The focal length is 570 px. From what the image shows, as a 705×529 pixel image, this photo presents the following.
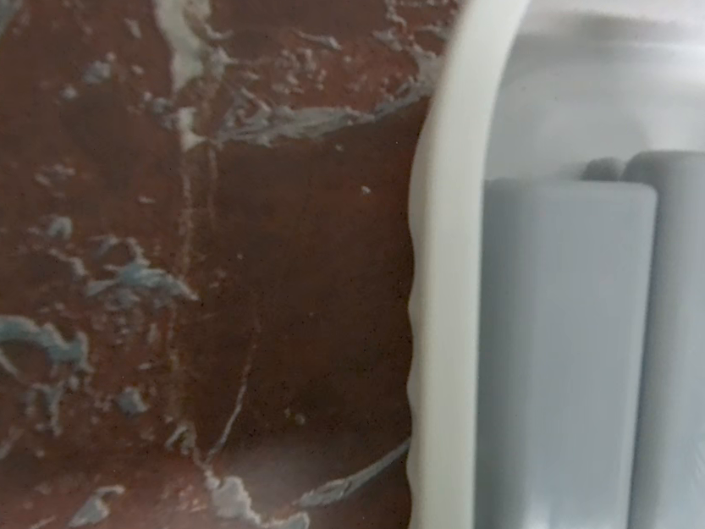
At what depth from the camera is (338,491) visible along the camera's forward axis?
0.125 metres

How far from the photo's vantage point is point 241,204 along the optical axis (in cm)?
11.5

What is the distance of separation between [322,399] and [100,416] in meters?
0.041

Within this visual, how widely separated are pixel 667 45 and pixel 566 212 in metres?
0.064

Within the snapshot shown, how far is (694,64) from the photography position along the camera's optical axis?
0.122 meters

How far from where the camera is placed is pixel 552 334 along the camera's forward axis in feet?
0.294

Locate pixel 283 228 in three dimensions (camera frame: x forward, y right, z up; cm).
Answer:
(11.7, -1.3, 0.7)

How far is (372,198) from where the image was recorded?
12.0cm

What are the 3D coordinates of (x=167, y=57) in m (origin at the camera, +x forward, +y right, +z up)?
(0.110, -0.033, 0.036)

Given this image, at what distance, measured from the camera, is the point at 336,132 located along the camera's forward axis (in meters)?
0.117

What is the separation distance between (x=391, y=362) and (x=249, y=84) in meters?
0.061

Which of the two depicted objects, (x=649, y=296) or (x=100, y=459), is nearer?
(x=649, y=296)

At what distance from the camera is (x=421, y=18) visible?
11.9 centimetres

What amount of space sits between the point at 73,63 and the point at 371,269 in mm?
64

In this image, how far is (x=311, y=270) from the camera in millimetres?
119

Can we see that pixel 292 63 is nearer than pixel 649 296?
No

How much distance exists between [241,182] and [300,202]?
0.039 ft

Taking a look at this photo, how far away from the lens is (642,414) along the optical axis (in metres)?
0.096

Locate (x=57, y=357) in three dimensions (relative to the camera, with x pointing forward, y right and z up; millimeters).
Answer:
(112, -52, -16)

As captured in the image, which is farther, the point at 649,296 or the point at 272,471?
the point at 272,471

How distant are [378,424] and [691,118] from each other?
9.8cm
